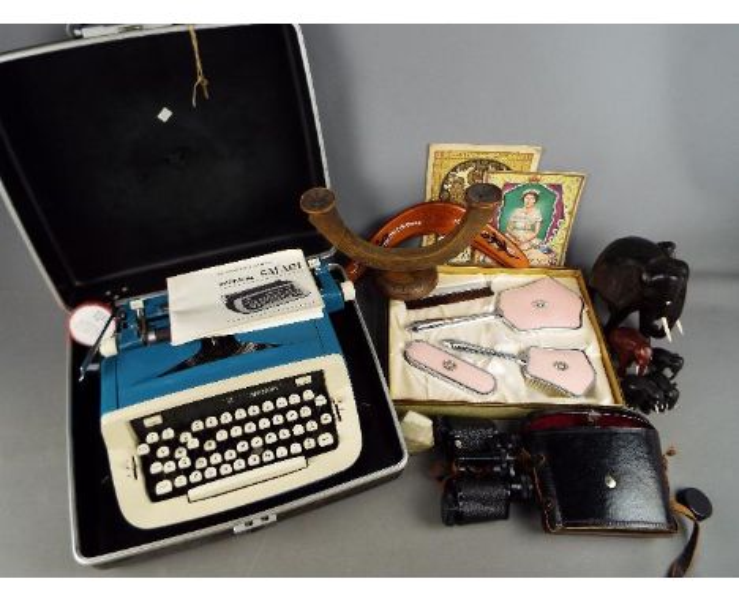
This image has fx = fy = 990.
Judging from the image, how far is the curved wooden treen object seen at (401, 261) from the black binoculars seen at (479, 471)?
roughly 1.0 ft
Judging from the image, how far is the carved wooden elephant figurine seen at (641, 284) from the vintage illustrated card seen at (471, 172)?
roughly 0.9 ft
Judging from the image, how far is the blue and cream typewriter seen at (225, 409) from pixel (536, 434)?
roughly 1.3 ft
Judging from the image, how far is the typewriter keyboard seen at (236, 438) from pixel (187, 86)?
roughly 1.5 ft
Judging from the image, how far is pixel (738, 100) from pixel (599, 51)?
roughly 0.7 ft
